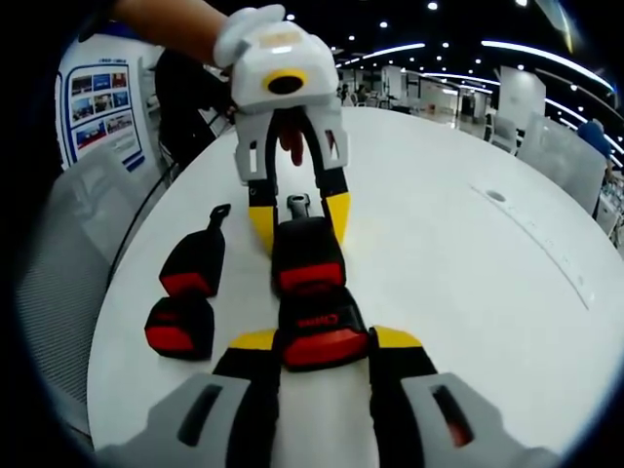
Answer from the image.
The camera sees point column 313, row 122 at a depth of 14.5 centimeters.
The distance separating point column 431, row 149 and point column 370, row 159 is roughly 20.5 centimeters.
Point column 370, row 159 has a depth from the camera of 36.2 centimeters.
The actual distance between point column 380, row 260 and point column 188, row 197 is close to 32.8 centimeters.
